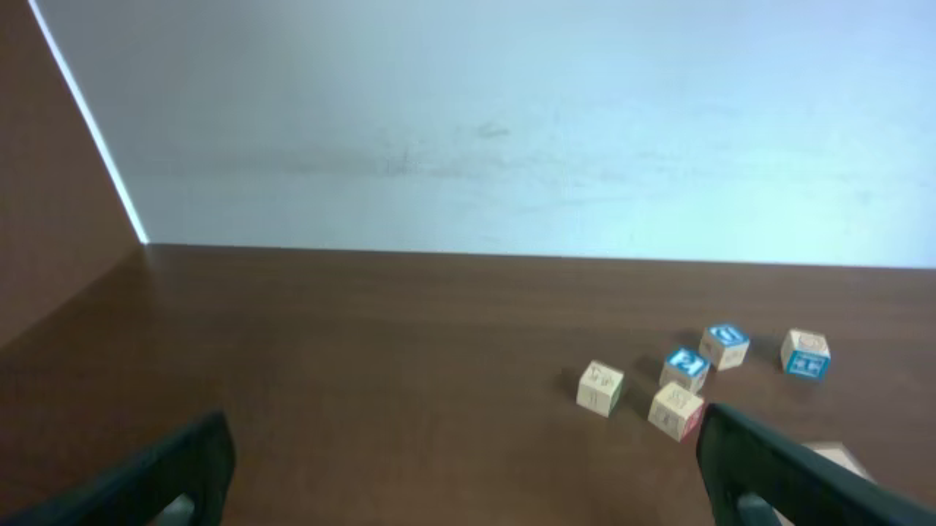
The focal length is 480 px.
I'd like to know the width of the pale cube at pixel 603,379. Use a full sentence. The breadth of the pale cube at pixel 603,379 is about 3.4 cm.
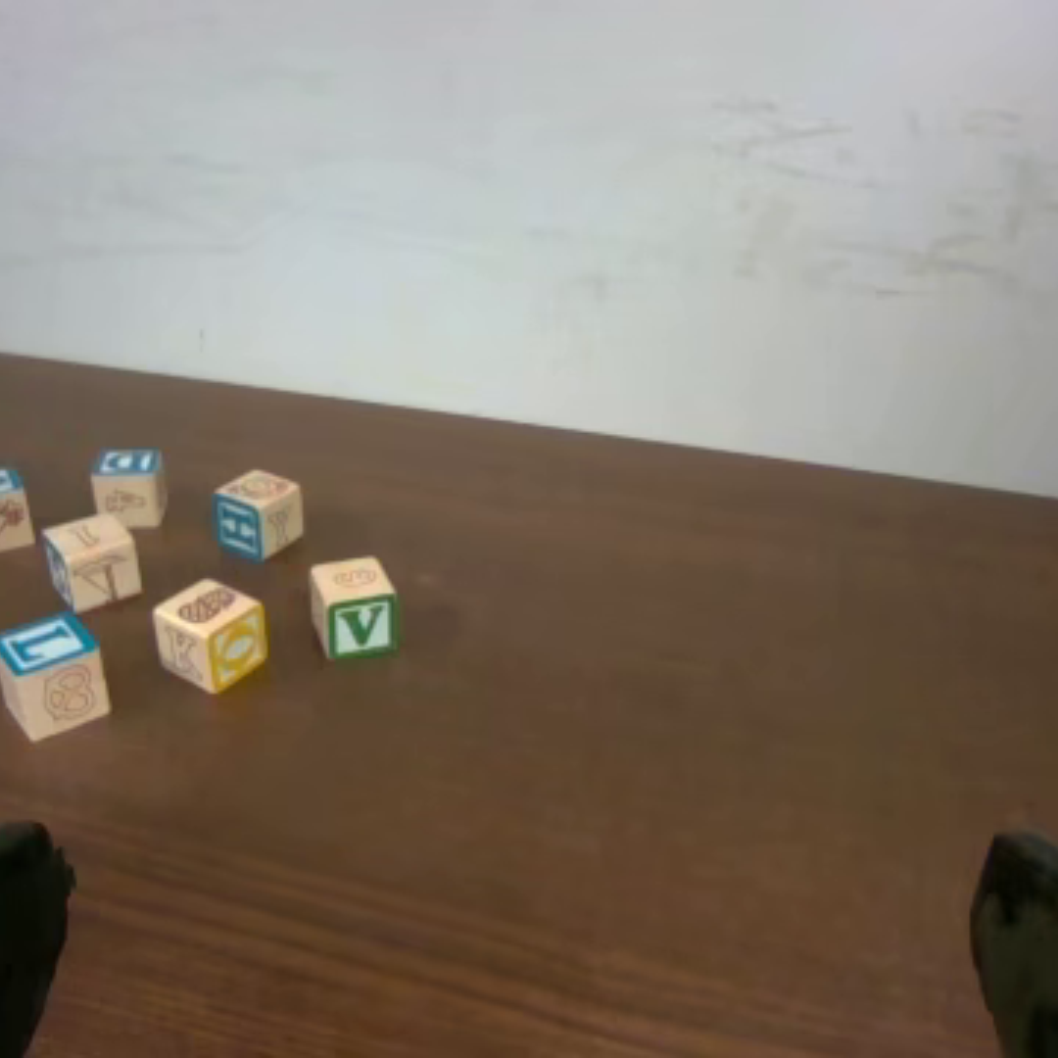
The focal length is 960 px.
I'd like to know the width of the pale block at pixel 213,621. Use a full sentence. The breadth of the pale block at pixel 213,621 is about 4.6 cm.
